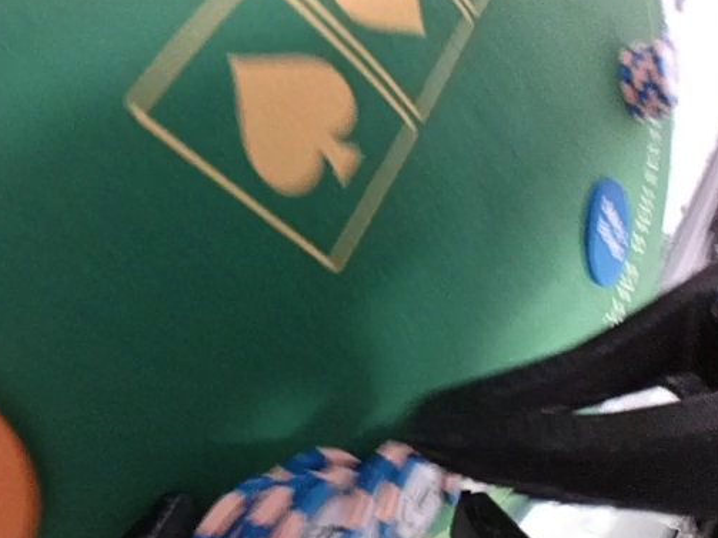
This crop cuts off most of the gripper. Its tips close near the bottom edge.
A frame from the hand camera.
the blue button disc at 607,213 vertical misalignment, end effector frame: up: 1.2 inches
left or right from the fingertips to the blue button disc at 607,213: right
